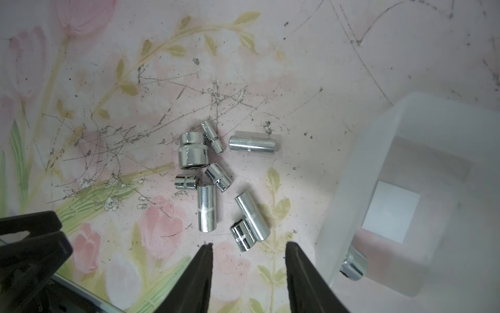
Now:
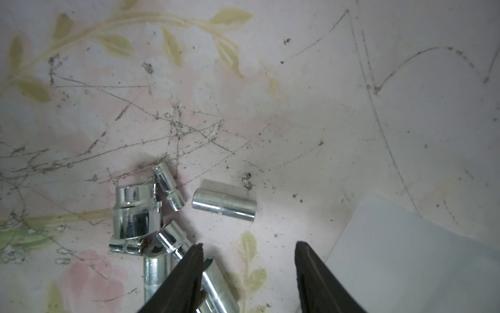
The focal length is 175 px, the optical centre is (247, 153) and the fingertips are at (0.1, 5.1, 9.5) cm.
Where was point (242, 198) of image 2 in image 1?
[264, 138]
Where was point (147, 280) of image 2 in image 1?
[200, 205]
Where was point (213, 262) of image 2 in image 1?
[246, 192]
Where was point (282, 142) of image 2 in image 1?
[290, 94]
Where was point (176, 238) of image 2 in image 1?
[219, 173]
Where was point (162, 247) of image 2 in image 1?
[210, 182]
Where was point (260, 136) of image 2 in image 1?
[274, 92]
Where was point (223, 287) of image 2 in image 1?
[255, 210]
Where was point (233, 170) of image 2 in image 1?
[256, 121]
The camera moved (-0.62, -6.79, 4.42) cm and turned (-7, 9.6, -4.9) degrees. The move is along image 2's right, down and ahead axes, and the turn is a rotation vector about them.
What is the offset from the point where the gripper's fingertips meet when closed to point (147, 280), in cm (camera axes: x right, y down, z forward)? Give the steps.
Same point in image 1: (200, 205)
Lens distortion: small
With the camera's turn undone = (200, 205) rotated by (7, -9.6, 4.9) degrees = (165, 179)
Parallax in y = 179 − 280 = -101 px
Pixels from centre = 179 − 153 = 26 px
Depth = (focal length × move down − pixels from centre × move ahead) / parallax = (175 × (-6.79) − 26 × 4.42) / (-101) = (-1188.25 − 114.92) / (-101) = -1303.17 / (-101) = 12.9 cm
Right of the camera ≈ -7.4 cm
Down from the camera ≈ 8.7 cm
From the fingertips = (right, down, depth) − fingertips = (-7.4, 8.7, 12.9) − (0.1, 5.1, 9.5) = (-7.5, 3.6, 3.4) cm
Between the fingers? no
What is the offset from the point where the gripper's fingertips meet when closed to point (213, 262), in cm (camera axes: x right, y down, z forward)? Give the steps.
Same point in image 1: (246, 192)
Lens distortion: small
With the camera's turn undone = (246, 192) rotated by (7, -9.6, 4.9) degrees = (214, 169)
Parallax in y = 169 − 262 = -93 px
Pixels from centre = 169 − 153 = 16 px
Depth = (focal length × move down − pixels from centre × move ahead) / parallax = (175 × (-6.79) − 16 × 4.42) / (-93) = (-1188.25 − 70.72) / (-93) = -1258.97 / (-93) = 13.5 cm
Right of the camera ≈ -2.6 cm
Down from the camera ≈ 7.9 cm
From the fingertips = (right, down, depth) − fingertips = (-2.6, 7.9, 13.5) − (0.1, 5.1, 9.5) = (-2.7, 2.8, 4.0) cm
Between the fingers? no
